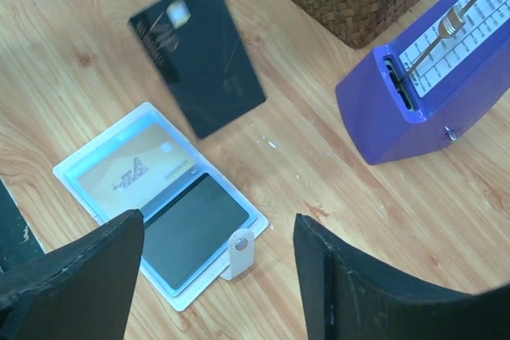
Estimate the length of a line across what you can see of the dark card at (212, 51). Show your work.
Actual size: about 5.1 cm
Edges: (164, 79), (239, 36)
Apparent size = sqrt((239 - 164)^2 + (79 - 36)^2) = 86 px
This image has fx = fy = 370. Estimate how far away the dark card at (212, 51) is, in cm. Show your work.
Distance from the camera = focal length * actual size / apparent size = 370 * 5.1 / 86 = 21.9 cm
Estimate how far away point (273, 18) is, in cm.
41.0
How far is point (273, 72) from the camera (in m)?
0.38
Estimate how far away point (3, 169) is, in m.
0.30
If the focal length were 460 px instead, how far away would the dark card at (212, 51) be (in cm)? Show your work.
Distance from the camera = focal length * actual size / apparent size = 460 * 5.1 / 86 = 27.3 cm
